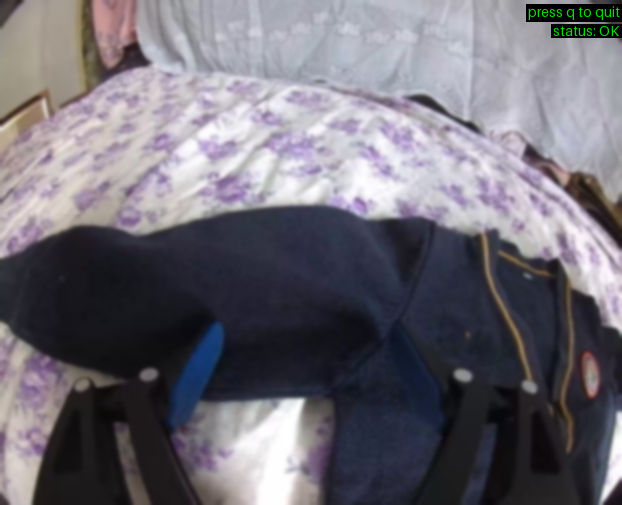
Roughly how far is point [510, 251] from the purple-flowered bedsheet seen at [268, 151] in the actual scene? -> The segment joining point [510, 251] and the purple-flowered bedsheet seen at [268, 151] has a length of 26.9 cm.
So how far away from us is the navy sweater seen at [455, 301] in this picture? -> The z-distance from the camera to the navy sweater seen at [455, 301] is 14.7 cm.
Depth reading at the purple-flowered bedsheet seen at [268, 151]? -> Looking through the camera, the purple-flowered bedsheet seen at [268, 151] is about 23.6 cm away.
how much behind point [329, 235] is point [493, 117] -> The distance from the camera to point [493, 117] exceeds that to point [329, 235] by 21.4 cm.
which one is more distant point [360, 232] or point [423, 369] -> Of point [360, 232] and point [423, 369], the more remote from the camera is point [360, 232].
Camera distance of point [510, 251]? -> The camera is separated from point [510, 251] by 20.7 cm.
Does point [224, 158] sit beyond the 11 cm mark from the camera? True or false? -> True
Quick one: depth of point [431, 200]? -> The camera depth at point [431, 200] is 24.8 cm.
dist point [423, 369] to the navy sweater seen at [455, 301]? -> The 3D distance between point [423, 369] and the navy sweater seen at [455, 301] comes to 9.1 cm.
